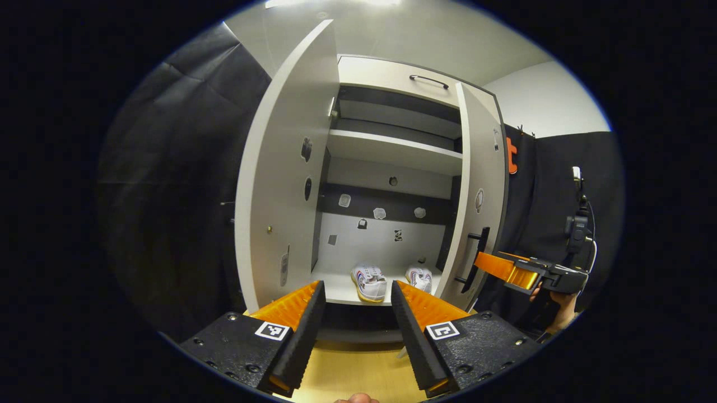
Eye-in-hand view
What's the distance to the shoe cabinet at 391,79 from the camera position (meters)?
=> 0.358
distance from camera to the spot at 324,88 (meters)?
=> 0.233
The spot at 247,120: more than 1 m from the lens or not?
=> no
